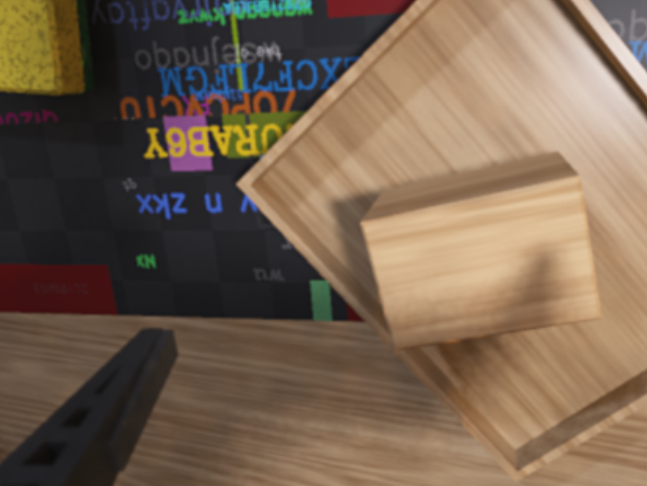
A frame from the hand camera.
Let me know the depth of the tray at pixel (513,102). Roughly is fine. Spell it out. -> Twenty-four centimetres.
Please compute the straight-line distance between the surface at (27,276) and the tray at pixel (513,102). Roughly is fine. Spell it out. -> Twenty-six centimetres.
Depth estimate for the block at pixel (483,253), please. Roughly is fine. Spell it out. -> Twenty centimetres.
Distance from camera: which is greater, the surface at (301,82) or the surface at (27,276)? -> The surface at (27,276).
